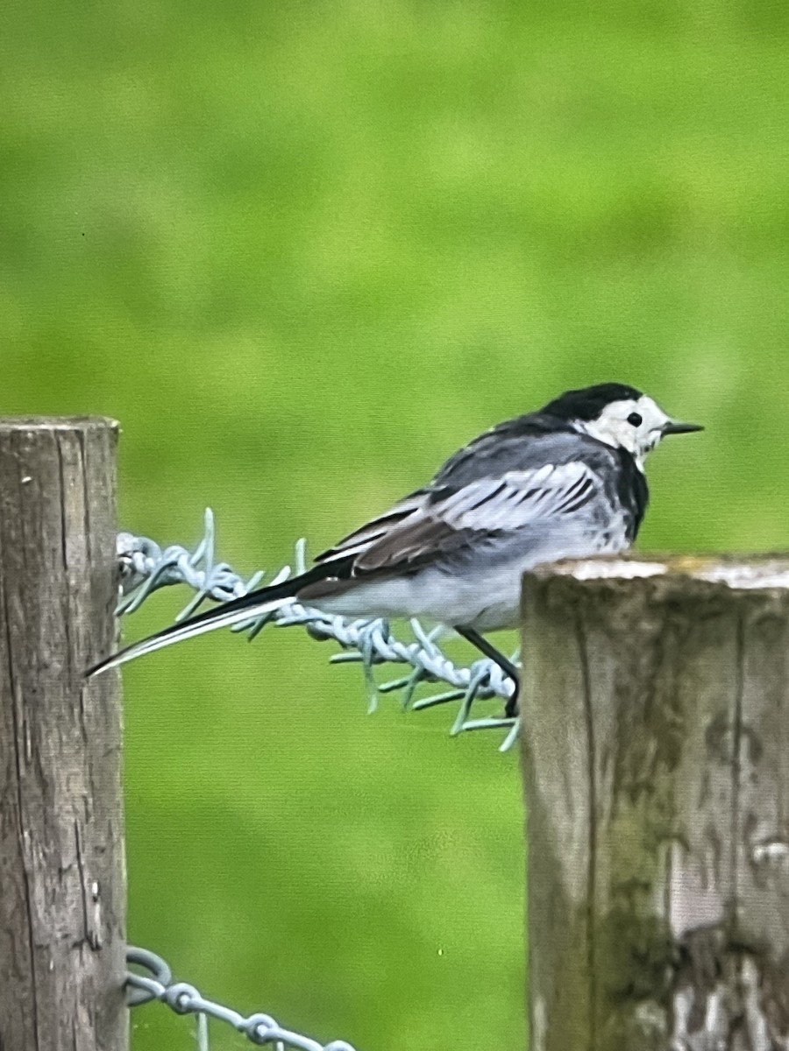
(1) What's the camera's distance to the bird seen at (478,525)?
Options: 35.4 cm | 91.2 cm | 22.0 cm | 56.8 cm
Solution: 56.8 cm
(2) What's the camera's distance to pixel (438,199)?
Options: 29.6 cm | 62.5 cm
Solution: 62.5 cm
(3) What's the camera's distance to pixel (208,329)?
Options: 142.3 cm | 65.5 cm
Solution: 65.5 cm
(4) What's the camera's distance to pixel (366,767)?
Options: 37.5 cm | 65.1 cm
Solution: 65.1 cm
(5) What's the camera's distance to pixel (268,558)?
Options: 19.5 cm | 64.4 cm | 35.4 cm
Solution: 64.4 cm
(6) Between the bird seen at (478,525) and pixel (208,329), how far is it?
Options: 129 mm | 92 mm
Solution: 129 mm
